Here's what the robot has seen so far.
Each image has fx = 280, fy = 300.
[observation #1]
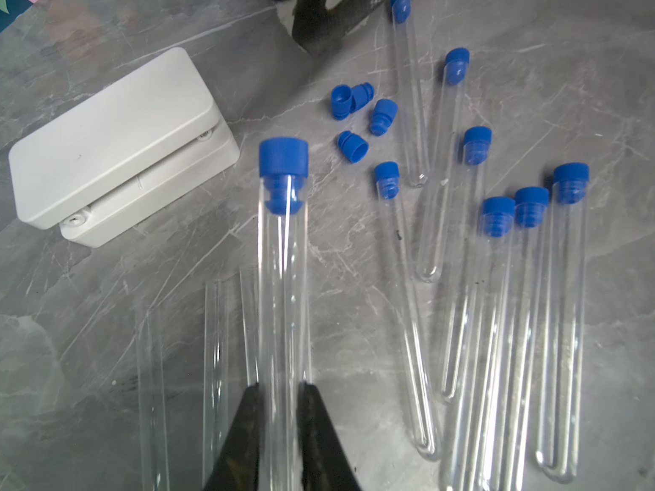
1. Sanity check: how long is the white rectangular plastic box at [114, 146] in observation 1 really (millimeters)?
~139 mm
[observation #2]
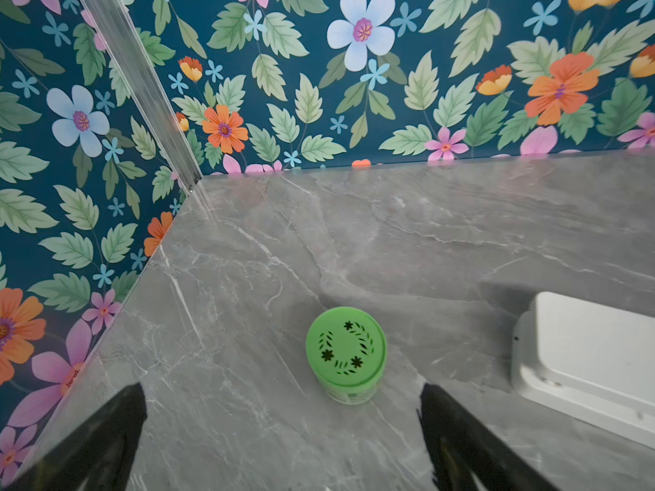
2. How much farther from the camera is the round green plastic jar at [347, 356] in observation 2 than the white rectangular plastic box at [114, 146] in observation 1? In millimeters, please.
58 mm
